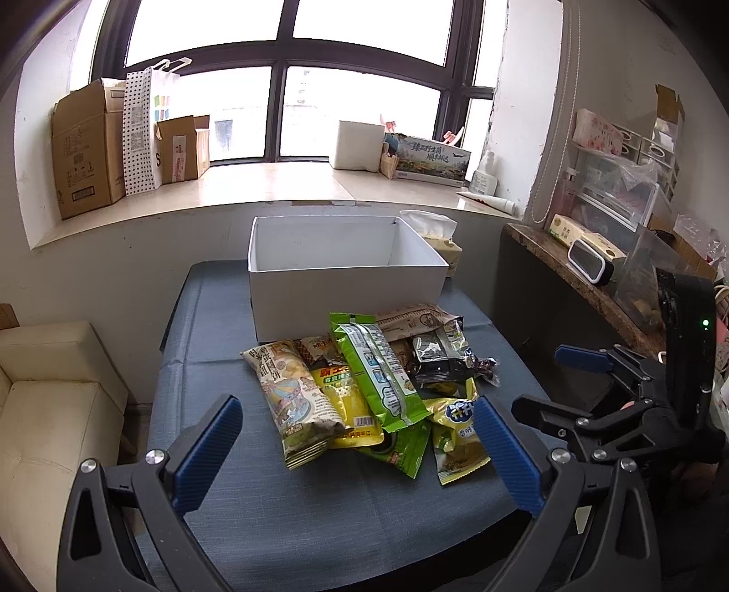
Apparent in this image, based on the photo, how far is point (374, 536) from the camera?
0.704 ft

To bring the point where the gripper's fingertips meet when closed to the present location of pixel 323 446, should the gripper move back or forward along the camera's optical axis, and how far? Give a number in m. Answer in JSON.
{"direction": "forward", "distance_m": 0.115}

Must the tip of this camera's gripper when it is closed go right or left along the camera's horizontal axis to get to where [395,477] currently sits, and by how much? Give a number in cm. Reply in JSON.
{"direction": "right", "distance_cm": 4.0}

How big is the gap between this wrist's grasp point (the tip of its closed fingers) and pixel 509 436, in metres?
0.072

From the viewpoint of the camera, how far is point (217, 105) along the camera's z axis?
0.730 metres

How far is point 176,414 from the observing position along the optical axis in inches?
11.05

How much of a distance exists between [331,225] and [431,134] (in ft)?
3.005

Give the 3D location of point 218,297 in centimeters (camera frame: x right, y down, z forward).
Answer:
(-26.0, -3.4, 46.7)

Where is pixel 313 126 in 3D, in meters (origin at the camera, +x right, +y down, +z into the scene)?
(-0.183, -0.746, 0.912)

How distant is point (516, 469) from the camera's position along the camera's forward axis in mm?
72

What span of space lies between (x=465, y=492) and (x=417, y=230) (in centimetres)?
49.9

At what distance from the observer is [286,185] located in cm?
64.3

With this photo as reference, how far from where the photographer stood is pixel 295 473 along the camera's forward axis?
0.260 metres

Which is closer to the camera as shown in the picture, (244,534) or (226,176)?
(244,534)

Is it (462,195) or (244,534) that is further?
(462,195)

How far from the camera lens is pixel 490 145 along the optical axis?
2.620ft

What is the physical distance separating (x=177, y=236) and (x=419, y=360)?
0.546 metres

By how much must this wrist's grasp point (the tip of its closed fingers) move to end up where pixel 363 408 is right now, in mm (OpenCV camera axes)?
(4, 69, 168)

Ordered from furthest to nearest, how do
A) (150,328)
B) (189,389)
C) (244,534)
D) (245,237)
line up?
(150,328) > (245,237) > (189,389) > (244,534)

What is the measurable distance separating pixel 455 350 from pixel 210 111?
1136 mm

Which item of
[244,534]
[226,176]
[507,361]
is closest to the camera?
[244,534]

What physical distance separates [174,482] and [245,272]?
1.759 ft

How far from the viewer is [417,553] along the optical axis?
0.201 metres

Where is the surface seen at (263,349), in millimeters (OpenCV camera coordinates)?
(-123, 44, 341)

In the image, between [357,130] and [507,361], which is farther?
[357,130]

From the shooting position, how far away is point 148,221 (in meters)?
0.451

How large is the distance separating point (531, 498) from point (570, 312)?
137.9 cm
